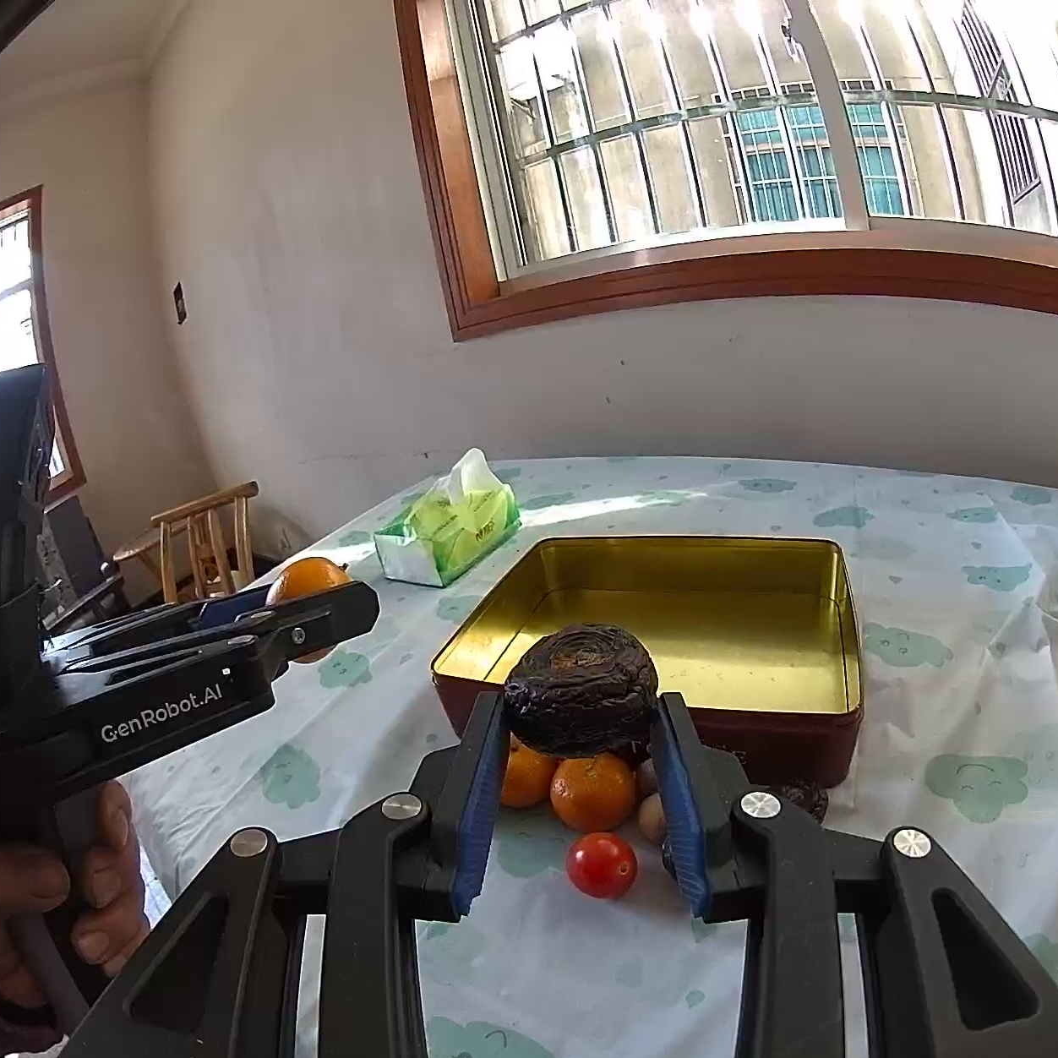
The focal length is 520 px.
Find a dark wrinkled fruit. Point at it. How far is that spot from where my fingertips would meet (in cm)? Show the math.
Where the fingertips would meet: at (584, 718), depth ≈ 12.9 cm
Dark wrinkled fruit: at (580, 692), depth ≈ 11.1 cm
Ahead = object depth − fingertip depth = 11.1 − 12.9 = -1.8 cm
Right of the fingertips ≈ -0.1 cm
Down from the fingertips ≈ -1.1 cm
Total distance = √(ahead² + right² + down²) = √((-1.8)² + (-0.1)² + (-1.1)²) = 2.1 cm
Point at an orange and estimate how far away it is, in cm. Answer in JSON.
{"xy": [593, 795], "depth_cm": 22.2}
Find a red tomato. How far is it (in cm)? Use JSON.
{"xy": [603, 867], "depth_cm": 19.0}
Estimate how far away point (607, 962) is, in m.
0.169
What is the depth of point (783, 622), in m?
0.348
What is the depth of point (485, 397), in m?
1.002
